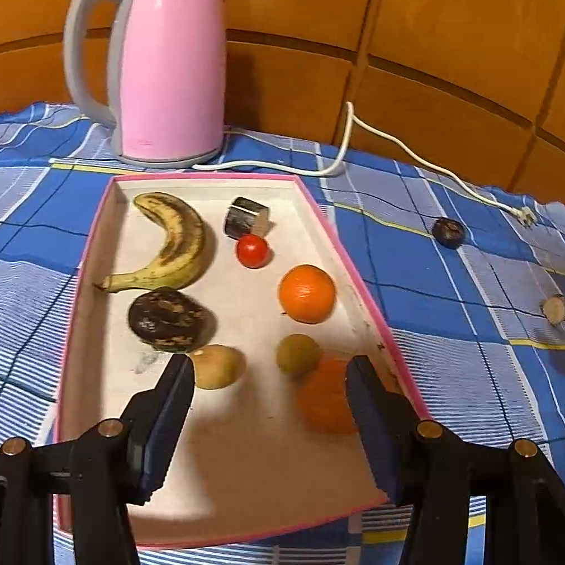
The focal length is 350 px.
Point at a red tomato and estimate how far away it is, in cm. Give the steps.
Pixel: (253, 251)
Endpoints: (239, 238), (265, 264)
Size in pixels = √((265 − 239)² + (264 − 238)²) = 37 px
Actual size ≈ 2.8 cm
Distance from the camera = focal length × actual size / size in pixels = 350 × 2.8 / 37 = 26.5 cm
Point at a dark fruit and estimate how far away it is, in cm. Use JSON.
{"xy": [168, 320], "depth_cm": 18.3}
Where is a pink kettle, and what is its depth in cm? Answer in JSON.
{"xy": [171, 66], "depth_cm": 30.1}
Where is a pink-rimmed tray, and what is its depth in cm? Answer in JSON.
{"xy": [87, 272], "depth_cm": 21.1}
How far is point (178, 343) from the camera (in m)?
0.182
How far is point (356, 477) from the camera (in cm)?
15.9
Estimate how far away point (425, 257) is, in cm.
33.9
